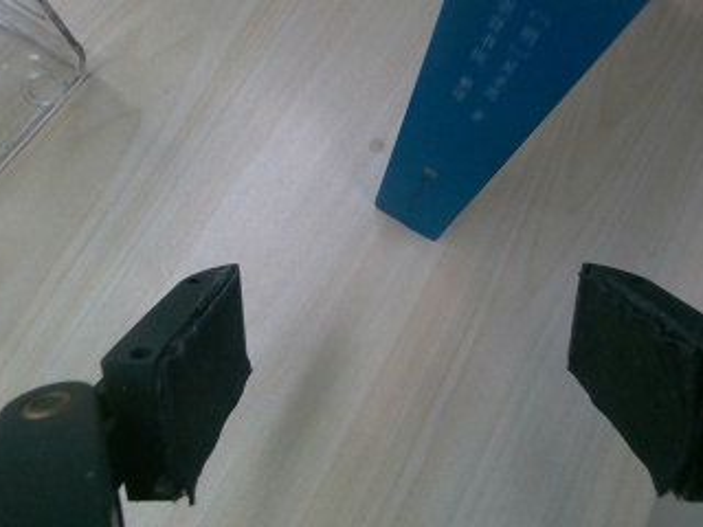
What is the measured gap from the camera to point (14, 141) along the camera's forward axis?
17.9cm

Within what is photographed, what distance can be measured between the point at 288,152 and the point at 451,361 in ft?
0.33

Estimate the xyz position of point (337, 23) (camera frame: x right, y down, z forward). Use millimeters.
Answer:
(-6, -102, 201)

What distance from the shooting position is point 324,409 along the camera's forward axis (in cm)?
16.6

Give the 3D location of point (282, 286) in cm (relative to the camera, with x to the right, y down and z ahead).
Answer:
(-2.5, 0.8, 17.5)

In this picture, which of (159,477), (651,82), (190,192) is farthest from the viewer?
(651,82)

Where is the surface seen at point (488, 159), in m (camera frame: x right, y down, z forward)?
(0.033, -0.025, 0.115)

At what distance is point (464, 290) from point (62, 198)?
0.501 ft

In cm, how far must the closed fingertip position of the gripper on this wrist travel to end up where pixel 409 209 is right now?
6.0

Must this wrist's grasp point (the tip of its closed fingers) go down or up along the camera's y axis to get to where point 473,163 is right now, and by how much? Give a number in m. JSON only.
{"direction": "up", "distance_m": 0.033}

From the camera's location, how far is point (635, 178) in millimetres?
194

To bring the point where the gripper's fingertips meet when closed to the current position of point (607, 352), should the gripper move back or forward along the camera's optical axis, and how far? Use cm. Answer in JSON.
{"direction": "back", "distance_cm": 2.8}

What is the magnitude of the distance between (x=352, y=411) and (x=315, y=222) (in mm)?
70

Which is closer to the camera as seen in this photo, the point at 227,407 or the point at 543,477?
the point at 227,407

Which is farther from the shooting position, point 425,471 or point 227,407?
point 425,471

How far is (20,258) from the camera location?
17.1 cm

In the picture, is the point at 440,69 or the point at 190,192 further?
the point at 190,192

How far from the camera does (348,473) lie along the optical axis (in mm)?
162

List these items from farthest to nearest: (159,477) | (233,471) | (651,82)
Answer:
1. (651,82)
2. (233,471)
3. (159,477)

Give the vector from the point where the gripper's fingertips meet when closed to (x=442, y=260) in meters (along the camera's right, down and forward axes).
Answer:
(0.023, -0.009, 0.068)

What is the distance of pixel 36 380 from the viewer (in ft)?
0.53

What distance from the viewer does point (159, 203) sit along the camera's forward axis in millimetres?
179

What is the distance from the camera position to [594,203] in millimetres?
190

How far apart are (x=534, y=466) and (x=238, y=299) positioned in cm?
12.9

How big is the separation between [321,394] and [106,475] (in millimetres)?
117

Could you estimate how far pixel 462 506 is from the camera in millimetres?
161

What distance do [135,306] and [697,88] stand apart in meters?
0.25
